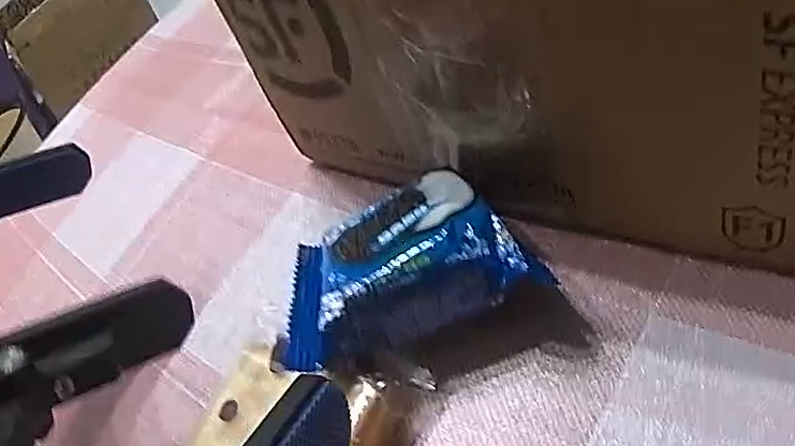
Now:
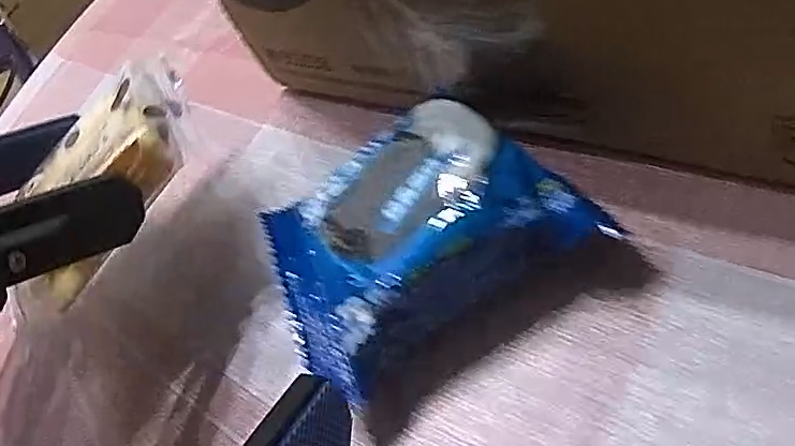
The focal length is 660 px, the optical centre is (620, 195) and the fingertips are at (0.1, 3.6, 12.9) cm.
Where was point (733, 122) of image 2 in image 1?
[688, 210]
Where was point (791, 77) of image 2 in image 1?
[733, 177]
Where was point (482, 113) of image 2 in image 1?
[483, 194]
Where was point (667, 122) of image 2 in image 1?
[636, 208]
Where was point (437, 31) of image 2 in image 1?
[452, 127]
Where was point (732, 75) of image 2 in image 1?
[687, 175]
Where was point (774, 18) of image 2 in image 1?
[719, 134]
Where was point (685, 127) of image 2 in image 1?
[650, 212]
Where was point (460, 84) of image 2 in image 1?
[468, 170]
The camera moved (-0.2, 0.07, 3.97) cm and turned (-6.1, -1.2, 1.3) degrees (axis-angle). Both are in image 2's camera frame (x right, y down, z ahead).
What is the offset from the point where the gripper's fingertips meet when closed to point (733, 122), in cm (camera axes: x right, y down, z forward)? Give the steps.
Same point in image 1: (688, 210)
Lens distortion: small
With the camera's turn undone = (688, 210) rotated by (6.1, 1.2, -1.3) degrees = (702, 138)
Shift in x = 702 − 733 = -31 px
Pixels from centre = 702 − 620 = 82 px
Depth = (focal length × move right − pixels from centre × move ahead) / shift = (660 × (-0.2) − 82 × 3.97) / (-31) = (-132 − 325.54) / (-31) = -457.54 / (-31) = 14.8 cm
Right of the camera = (x − centre x) × depth / focal length = (733 − 620) × 14.8 / 660 = 2.5 cm
Down from the camera = (y − centre y) × depth / focal length = (122 − 195) × 14.8 / 660 = -1.6 cm
Offset = (right, down, depth) − fingertips = (2.5, -1.6, 14.8) − (0.1, 3.6, 12.9) = (2.4, -5.2, 1.9) cm
Between the fingers? no
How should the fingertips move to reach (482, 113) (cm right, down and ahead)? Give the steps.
Same point in image 1: (483, 194)
Lens distortion: too large to triangulate
Depth ≈ 18.8 cm
Right of the camera = (x − centre x) × depth / focal length = (482 − 620) × 18.8 / 660 = -3.9 cm
Down from the camera = (y − centre y) × depth / focal length = (113 − 195) × 18.8 / 660 = -2.3 cm
Offset = (right, down, depth) − fingertips = (-3.9, -2.3, 18.8) − (0.1, 3.6, 12.9) = (-4.0, -5.9, 5.9) cm
Between the fingers? no
